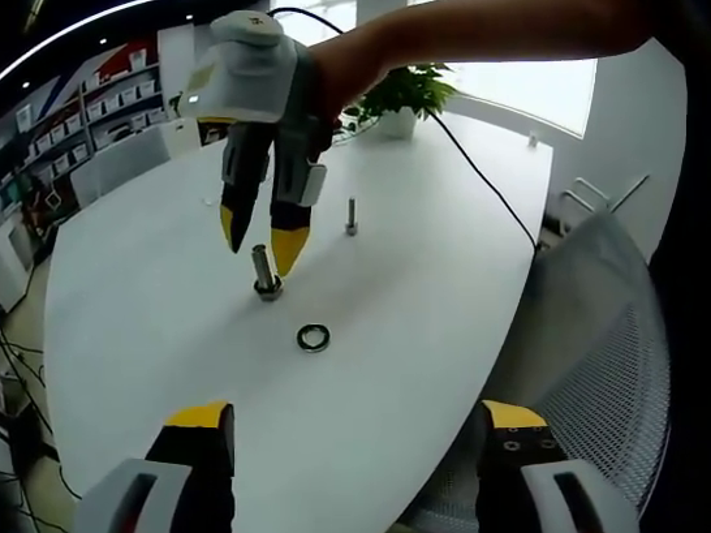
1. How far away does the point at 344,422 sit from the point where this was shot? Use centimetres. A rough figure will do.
21 centimetres
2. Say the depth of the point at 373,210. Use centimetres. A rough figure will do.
48 centimetres
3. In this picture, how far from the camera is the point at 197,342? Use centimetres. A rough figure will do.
26 centimetres
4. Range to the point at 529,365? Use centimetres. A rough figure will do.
24 centimetres
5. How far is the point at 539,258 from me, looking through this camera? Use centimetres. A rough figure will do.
39 centimetres
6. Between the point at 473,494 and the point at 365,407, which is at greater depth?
the point at 365,407
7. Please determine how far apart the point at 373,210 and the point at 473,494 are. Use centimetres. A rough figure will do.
44 centimetres
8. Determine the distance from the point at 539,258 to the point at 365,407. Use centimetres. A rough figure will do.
37 centimetres
